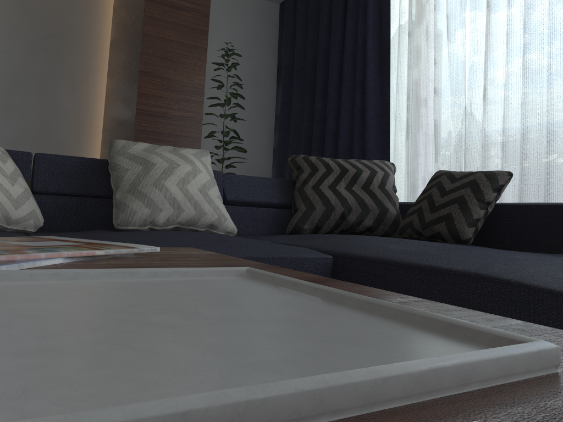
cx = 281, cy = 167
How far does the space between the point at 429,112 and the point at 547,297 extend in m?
2.39

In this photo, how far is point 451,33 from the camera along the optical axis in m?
3.13

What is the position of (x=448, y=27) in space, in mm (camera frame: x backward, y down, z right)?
(-3137, -908, 1078)

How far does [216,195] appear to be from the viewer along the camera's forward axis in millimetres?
2041

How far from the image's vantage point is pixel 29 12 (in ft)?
12.7

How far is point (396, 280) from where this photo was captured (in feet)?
4.34

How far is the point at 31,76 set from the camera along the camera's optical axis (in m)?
3.85

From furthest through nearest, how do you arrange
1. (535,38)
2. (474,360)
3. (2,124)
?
1. (2,124)
2. (535,38)
3. (474,360)

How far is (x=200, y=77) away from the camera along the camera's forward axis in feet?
11.0

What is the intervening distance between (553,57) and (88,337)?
2.85m

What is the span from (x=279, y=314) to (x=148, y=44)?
123 inches

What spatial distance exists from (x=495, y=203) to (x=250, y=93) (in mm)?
3102

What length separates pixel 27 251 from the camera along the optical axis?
507mm

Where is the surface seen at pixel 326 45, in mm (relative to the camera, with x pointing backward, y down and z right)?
(-4210, -1061, 388)

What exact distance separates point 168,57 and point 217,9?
1572 millimetres

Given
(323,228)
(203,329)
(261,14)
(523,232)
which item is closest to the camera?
(203,329)

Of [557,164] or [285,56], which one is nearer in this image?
[557,164]

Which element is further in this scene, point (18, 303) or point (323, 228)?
point (323, 228)

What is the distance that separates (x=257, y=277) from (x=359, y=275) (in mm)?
1065

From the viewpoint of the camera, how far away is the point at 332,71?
4.02 m

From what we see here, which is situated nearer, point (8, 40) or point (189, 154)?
point (189, 154)

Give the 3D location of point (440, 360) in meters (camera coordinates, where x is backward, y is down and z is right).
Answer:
(-0.18, 0.07, 0.06)

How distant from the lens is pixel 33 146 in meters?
3.82
